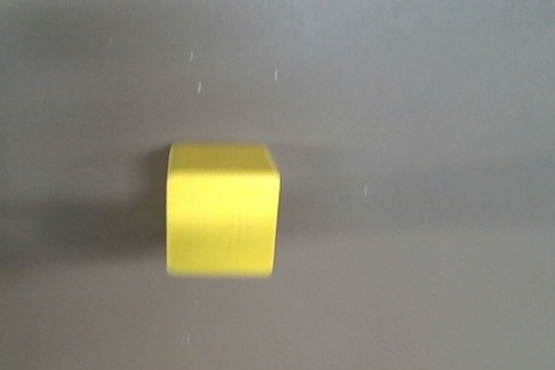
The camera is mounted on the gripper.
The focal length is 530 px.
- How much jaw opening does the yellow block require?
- 4.7 cm
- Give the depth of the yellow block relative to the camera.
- 22.5 cm
